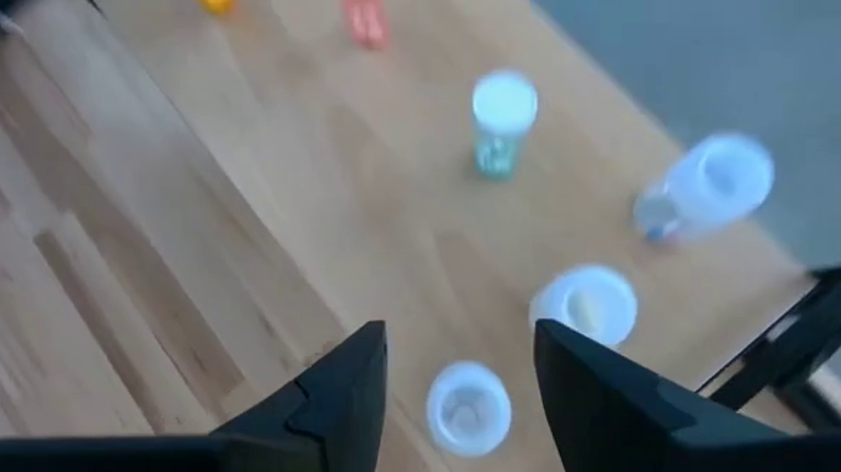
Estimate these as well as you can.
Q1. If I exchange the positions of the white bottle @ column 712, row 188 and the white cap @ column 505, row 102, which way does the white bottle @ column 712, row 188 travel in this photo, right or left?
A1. left

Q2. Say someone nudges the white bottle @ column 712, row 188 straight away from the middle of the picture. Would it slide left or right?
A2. right

